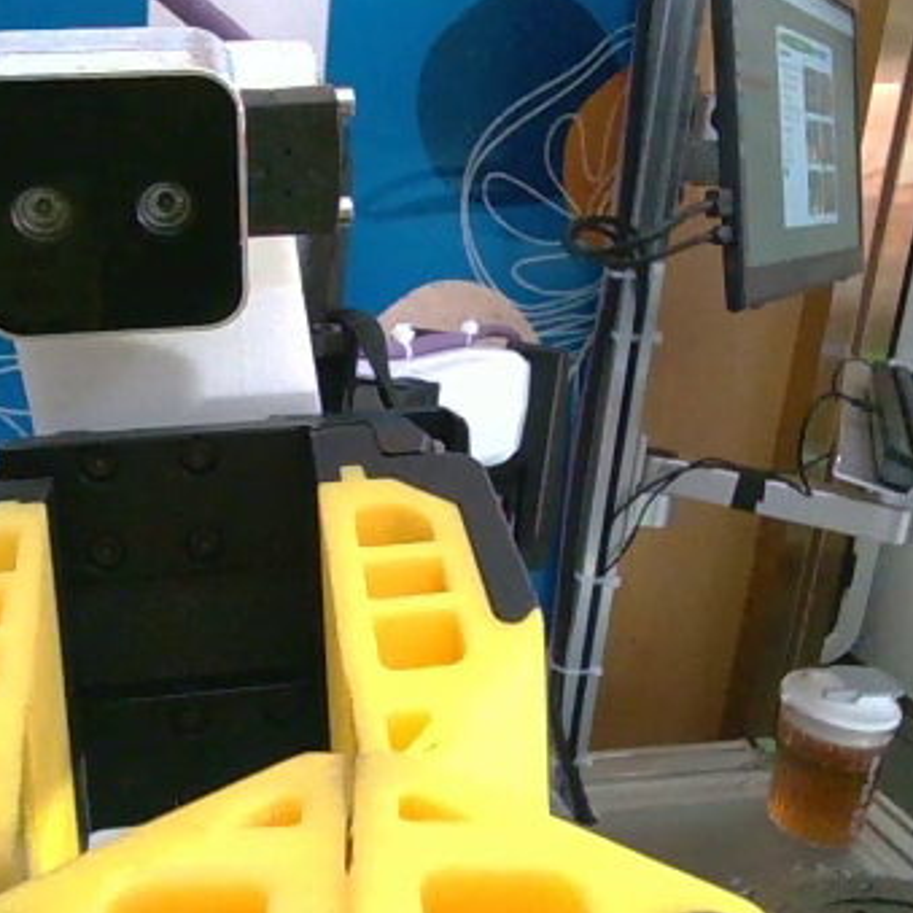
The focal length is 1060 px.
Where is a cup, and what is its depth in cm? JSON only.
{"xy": [825, 755], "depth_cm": 84.8}
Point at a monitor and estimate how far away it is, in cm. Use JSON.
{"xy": [785, 106], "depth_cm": 70.9}
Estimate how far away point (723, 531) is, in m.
1.163
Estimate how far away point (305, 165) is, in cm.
16.6
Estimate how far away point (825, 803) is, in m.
0.865
